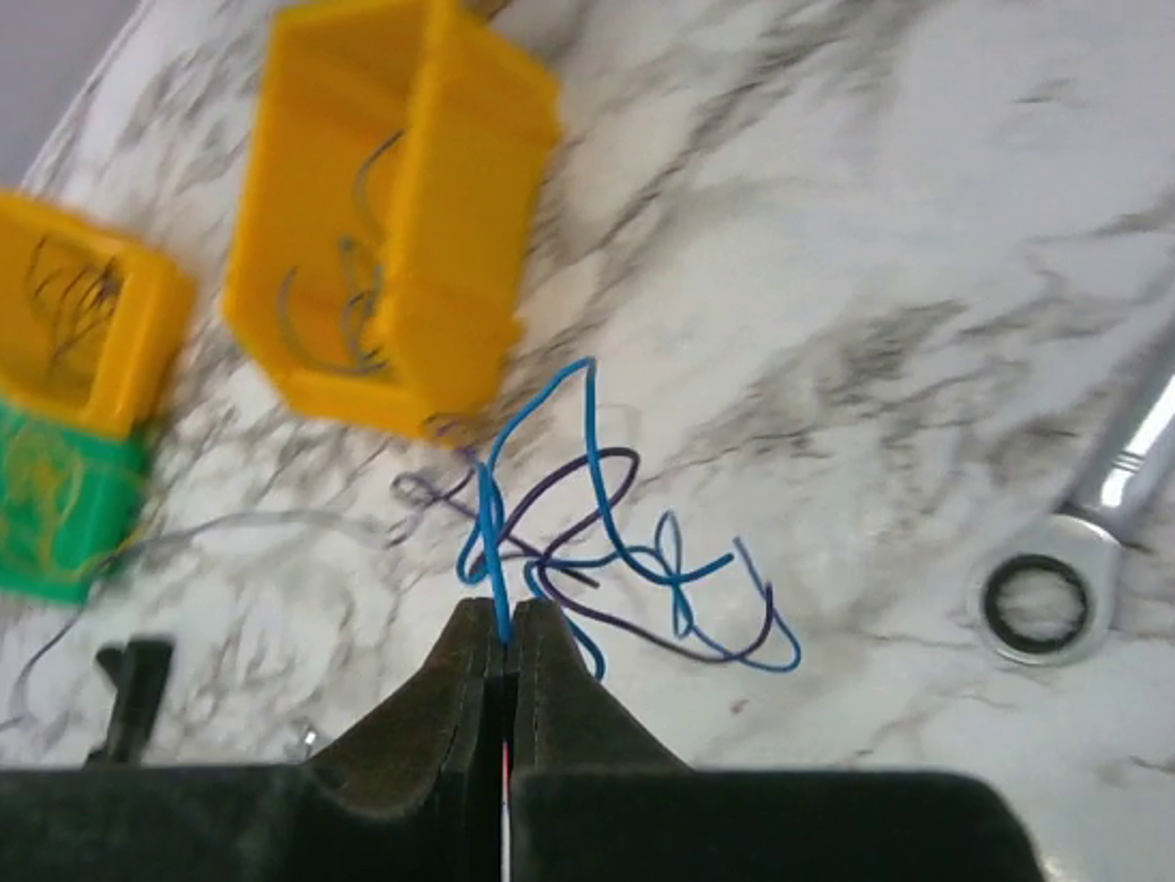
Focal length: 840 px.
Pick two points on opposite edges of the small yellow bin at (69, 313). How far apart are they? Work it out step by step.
Real size ≈ 12.4 cm
Opposite edges: (28, 412), (100, 227)
Size in the image = √((100 - 28)² + (412 - 227)²) = 199 px
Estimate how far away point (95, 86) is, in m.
0.672
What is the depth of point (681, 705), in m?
0.317
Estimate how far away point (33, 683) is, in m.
0.663
